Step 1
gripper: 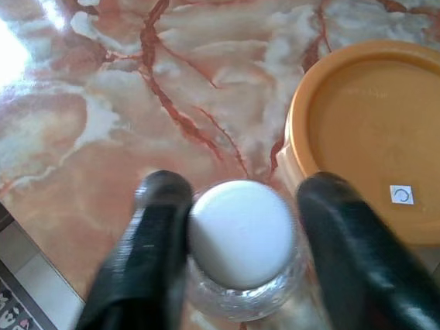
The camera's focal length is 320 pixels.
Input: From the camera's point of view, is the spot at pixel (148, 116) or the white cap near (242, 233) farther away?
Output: The spot at pixel (148, 116).
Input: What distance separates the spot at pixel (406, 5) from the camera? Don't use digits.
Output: Twenty-nine centimetres.
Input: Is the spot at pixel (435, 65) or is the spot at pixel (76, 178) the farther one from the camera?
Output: The spot at pixel (76, 178).
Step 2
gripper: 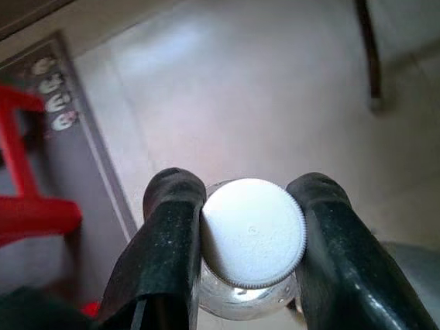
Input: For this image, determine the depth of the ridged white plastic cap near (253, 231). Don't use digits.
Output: Eight centimetres.
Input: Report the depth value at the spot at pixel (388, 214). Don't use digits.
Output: Sixty-four centimetres.
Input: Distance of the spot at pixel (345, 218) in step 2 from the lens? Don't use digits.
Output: Seven centimetres.
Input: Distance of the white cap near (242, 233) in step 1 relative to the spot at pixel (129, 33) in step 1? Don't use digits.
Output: Twenty-six centimetres.
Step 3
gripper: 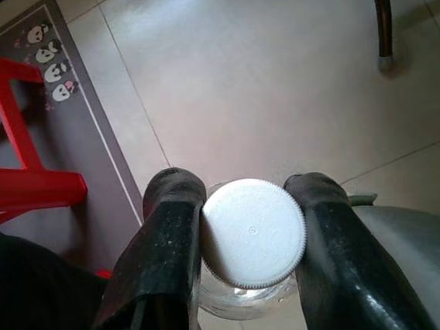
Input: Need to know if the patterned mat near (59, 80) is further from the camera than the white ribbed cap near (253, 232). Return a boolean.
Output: True
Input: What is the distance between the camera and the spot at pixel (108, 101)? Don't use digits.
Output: Seventy-four centimetres.
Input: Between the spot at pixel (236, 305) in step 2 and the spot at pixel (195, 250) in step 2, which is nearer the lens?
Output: The spot at pixel (195, 250) in step 2.
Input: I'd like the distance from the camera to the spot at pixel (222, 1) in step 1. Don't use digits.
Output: Thirty centimetres.
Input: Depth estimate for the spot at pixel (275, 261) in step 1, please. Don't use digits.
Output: Eight centimetres.
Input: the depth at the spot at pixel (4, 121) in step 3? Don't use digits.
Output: Sixty-five centimetres.
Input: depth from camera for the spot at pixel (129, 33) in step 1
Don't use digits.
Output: Twenty-nine centimetres.
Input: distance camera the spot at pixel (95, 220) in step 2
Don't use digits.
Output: Seventy-three centimetres.
